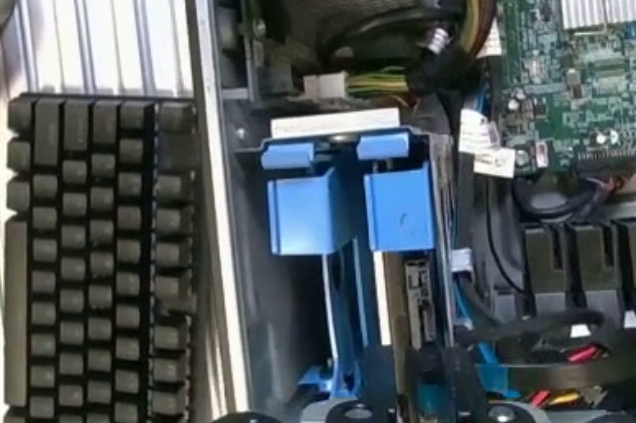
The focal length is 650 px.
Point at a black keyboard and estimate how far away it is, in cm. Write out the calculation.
Position in the image: (100, 235)
Edges: (5, 306), (194, 311)
Size in pixels = sqrt((194 - 5)^2 + (311 - 306)^2) = 189 px
Actual size: about 11.9 cm
Distance = focal length * actual size / size in pixels = 650 * 11.9 / 189 = 40.9 cm
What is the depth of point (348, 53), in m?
0.328
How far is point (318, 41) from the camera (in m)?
0.300
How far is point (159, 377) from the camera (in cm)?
37.1
